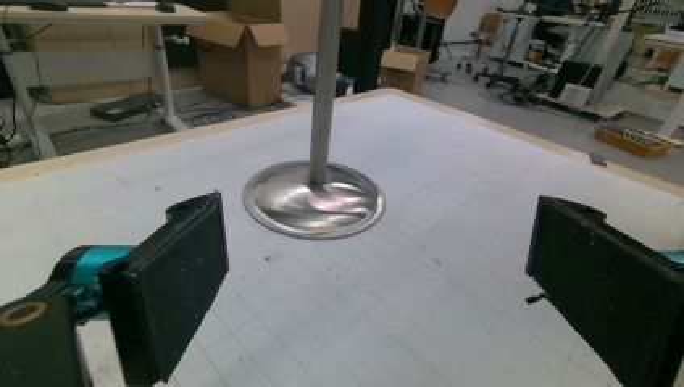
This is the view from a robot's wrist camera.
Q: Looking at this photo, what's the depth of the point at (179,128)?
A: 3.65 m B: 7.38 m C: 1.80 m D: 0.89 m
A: C: 1.80 m
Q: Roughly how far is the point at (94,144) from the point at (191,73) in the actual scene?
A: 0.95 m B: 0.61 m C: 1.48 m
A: A: 0.95 m
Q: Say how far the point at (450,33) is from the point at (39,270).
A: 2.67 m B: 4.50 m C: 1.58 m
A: B: 4.50 m
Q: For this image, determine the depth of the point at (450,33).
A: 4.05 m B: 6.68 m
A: A: 4.05 m
